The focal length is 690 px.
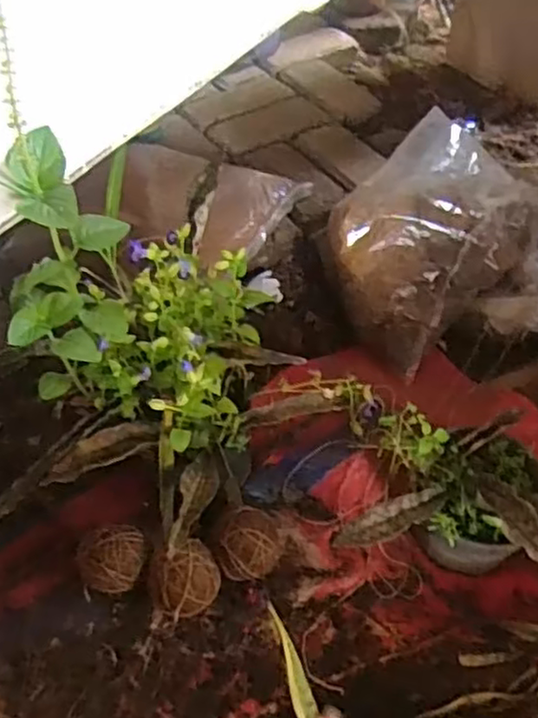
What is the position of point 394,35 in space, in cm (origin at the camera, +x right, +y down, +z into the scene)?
(26.0, -67.0, 145.3)

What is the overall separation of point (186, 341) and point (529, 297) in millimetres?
502

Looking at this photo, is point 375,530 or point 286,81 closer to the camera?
point 375,530

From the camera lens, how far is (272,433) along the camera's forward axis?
0.817 meters

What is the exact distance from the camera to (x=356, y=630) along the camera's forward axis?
68.1 centimetres

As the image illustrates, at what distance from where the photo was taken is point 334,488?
0.778 m

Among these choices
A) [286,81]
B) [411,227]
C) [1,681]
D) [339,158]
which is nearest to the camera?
[1,681]

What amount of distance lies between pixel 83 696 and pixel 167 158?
2.519 feet

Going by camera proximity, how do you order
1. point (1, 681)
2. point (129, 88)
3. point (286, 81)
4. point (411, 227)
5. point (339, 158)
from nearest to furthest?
point (129, 88) < point (1, 681) < point (411, 227) < point (339, 158) < point (286, 81)

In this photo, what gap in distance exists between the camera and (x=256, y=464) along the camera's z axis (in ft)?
2.610

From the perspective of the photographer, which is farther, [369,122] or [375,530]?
[369,122]

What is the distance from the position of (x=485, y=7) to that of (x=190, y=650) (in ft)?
4.054

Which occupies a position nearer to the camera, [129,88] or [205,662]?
[129,88]

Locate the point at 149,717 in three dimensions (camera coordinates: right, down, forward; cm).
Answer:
(-11.0, 33.0, 63.1)

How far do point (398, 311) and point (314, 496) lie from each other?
26.3 centimetres

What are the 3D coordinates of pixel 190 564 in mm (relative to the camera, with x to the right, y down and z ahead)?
(-76, 197, 657)

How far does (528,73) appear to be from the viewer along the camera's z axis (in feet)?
4.251

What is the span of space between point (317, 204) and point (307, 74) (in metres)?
0.394

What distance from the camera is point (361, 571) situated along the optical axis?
0.716 metres

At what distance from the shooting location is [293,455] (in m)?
0.805

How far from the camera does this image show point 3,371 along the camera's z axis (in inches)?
35.71

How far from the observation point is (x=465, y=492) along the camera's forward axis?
0.667 m

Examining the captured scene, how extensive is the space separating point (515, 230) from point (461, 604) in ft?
1.578
